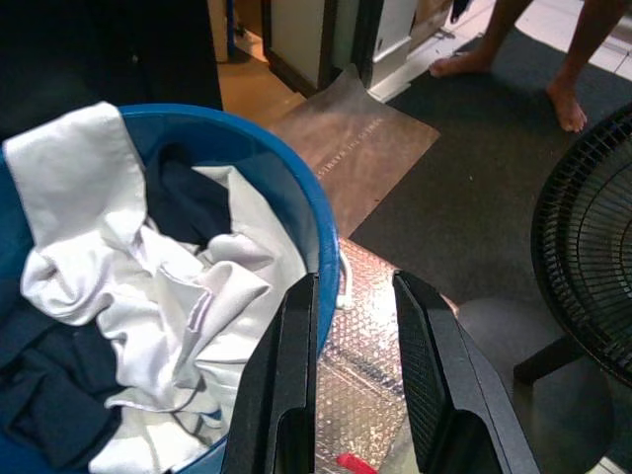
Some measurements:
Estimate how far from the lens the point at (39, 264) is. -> 0.347 m
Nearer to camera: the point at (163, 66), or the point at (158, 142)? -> the point at (158, 142)
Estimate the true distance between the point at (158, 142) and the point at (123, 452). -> 0.257 m
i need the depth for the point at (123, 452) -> 0.313 m
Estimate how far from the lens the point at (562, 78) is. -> 1.180 m
